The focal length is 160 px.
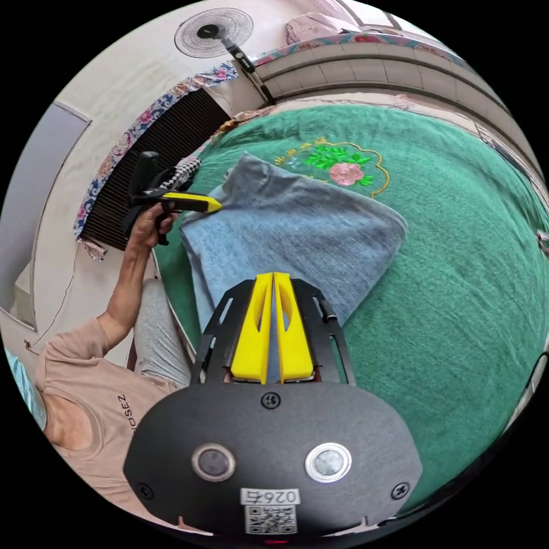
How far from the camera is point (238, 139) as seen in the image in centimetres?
57.9

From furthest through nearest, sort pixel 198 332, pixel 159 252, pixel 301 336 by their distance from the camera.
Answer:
pixel 159 252
pixel 198 332
pixel 301 336

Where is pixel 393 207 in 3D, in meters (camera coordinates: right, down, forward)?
(0.178, -0.106, 0.193)

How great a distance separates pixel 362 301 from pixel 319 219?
5.11 inches

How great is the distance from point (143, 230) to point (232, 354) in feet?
1.132

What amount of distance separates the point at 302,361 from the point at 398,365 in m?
0.165

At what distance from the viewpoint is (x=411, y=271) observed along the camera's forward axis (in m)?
0.161

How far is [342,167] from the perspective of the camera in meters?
0.265

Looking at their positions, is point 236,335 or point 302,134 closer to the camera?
point 236,335

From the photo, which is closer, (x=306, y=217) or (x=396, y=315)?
(x=396, y=315)

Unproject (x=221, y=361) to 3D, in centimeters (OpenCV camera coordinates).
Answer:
(-2.4, 3.6, 6.2)

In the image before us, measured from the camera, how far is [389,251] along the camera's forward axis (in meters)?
0.172

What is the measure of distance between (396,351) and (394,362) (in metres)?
0.013

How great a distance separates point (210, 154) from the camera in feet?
2.344

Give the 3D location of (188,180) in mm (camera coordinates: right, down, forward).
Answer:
(-441, -477, 648)

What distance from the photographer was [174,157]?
2.854ft

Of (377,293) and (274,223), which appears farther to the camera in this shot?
(274,223)

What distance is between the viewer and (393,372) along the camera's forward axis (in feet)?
0.452

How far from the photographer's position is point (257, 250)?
0.844ft

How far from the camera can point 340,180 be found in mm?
259

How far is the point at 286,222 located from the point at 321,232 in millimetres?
62

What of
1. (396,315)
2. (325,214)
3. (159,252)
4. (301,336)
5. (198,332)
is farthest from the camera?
(159,252)
